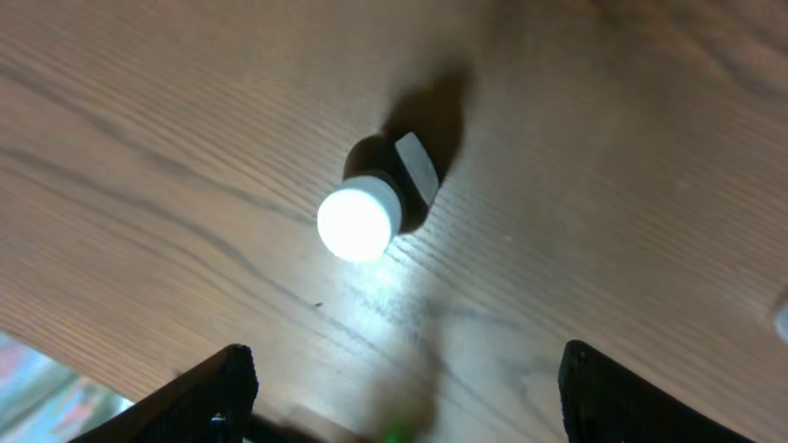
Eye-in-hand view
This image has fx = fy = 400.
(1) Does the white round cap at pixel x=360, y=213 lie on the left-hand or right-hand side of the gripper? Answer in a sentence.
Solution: The white round cap at pixel x=360, y=213 is positioned to the gripper's left.
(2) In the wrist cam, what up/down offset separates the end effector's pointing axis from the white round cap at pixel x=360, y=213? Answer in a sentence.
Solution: The up/down move of the end effector in its own frame that lines it up with the white round cap at pixel x=360, y=213 is 1.2 centimeters up.
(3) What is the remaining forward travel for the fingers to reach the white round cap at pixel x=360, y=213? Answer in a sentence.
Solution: The along-axis distance from the fingertips to the white round cap at pixel x=360, y=213 works out to 5.9 centimeters.
